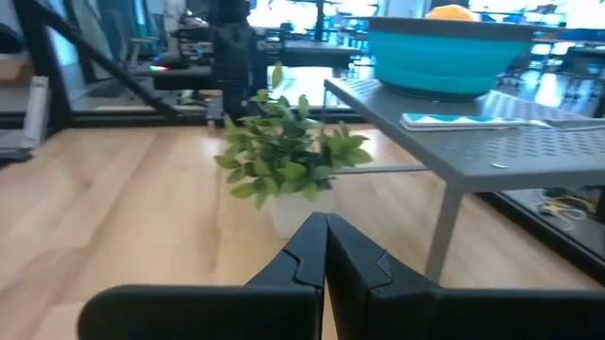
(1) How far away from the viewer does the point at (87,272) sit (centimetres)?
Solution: 29.6 centimetres
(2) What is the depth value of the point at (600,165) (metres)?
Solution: 0.197 metres
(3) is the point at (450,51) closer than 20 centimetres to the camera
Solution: no
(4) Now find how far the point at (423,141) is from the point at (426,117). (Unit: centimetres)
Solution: 2.8 centimetres
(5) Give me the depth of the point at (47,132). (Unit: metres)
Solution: 0.617 metres
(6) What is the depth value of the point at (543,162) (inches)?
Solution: 7.6 inches
